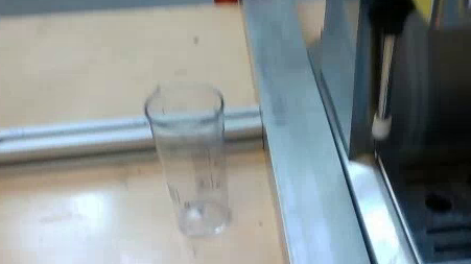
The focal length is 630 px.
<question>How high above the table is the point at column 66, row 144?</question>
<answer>Its height is 28 mm.</answer>
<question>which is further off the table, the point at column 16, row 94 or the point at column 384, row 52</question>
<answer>The point at column 384, row 52 is higher.</answer>
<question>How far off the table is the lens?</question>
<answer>It's 360 mm up.</answer>
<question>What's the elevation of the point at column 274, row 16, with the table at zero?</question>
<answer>It's 46 mm up.</answer>
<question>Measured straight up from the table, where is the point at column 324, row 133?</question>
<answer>It's 47 mm up.</answer>
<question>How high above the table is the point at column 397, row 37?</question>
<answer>It's 154 mm up.</answer>
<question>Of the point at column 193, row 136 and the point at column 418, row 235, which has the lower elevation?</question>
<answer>The point at column 418, row 235 is lower.</answer>
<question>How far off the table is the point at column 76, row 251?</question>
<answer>Its height is 0 mm.</answer>
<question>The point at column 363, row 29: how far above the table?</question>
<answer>Its height is 155 mm.</answer>
